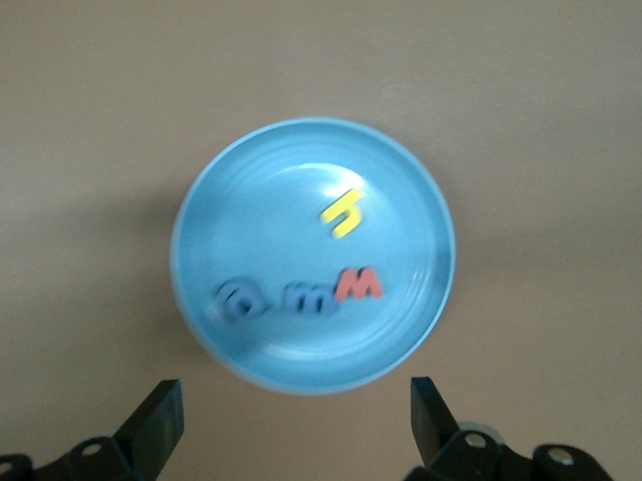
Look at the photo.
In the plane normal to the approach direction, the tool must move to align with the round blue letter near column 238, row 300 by 5.1 centimeters left and 0.2 centimeters up.
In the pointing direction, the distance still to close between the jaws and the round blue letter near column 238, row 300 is 12.8 centimeters.
